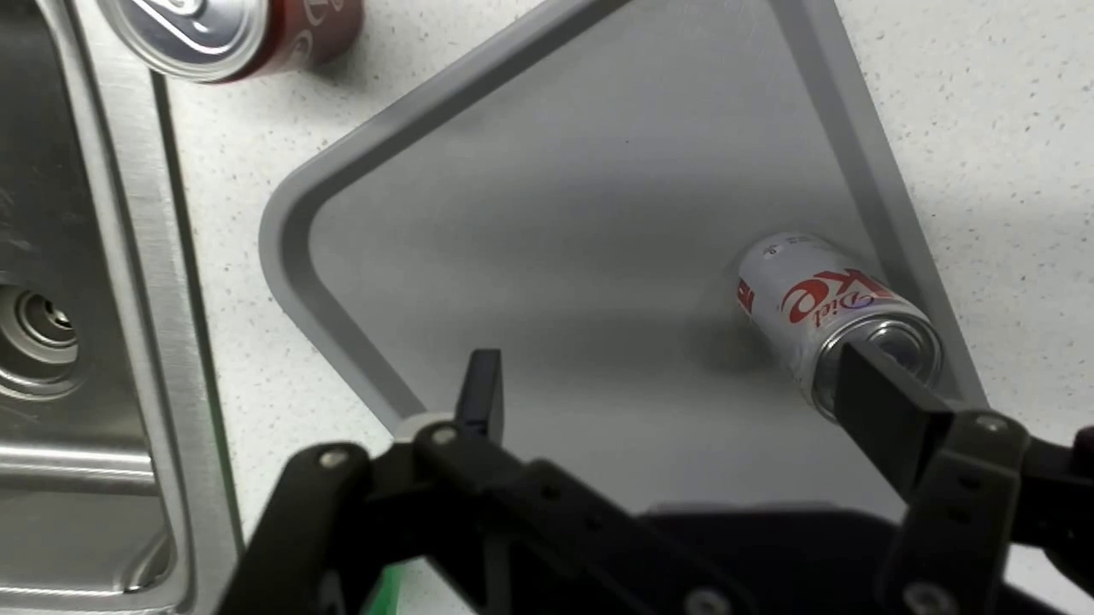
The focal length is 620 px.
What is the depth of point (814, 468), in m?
0.397
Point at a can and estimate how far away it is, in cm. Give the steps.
Location: (814, 304)
Edge pixels: (779, 359), (885, 284)
Apparent size = sqrt((885 - 779)^2 + (359 - 284)^2) = 130 px
True size ≈ 5.2 cm
Depth = focal length * true size / apparent size = 620 * 5.2 / 130 = 24.8 cm
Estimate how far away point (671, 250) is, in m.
0.336
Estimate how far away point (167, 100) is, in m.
0.305
